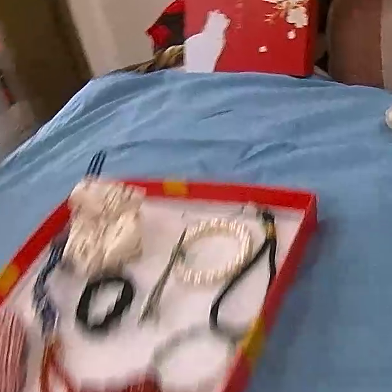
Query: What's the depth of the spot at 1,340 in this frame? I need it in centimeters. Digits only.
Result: 26.5
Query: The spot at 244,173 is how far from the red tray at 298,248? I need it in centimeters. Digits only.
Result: 14.3
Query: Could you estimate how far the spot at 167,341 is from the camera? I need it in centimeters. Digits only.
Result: 25.0
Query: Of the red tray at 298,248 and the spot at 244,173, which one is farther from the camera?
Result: spot at 244,173
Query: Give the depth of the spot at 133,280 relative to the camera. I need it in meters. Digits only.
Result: 0.309
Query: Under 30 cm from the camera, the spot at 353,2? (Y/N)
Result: N
